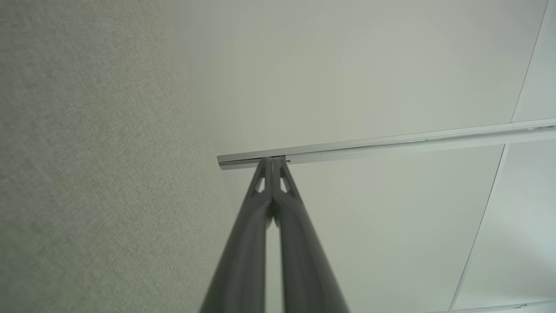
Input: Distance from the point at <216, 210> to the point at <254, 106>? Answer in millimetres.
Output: Looks like 399 millimetres.
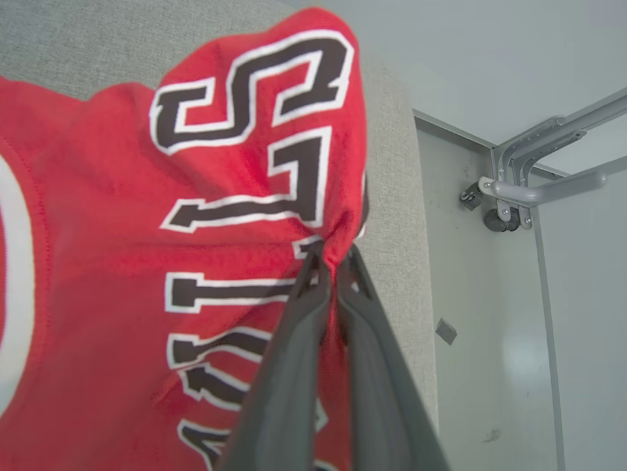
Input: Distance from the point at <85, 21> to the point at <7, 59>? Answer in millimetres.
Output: Looks like 48 millimetres.
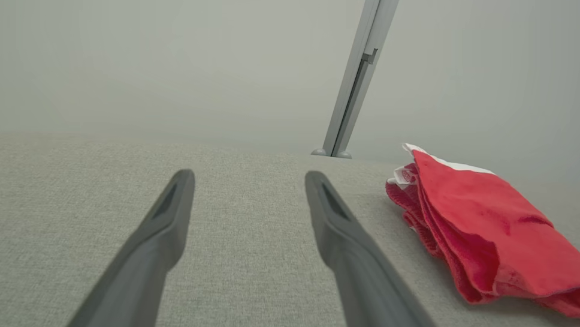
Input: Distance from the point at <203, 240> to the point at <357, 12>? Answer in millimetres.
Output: Looks like 587 millimetres.
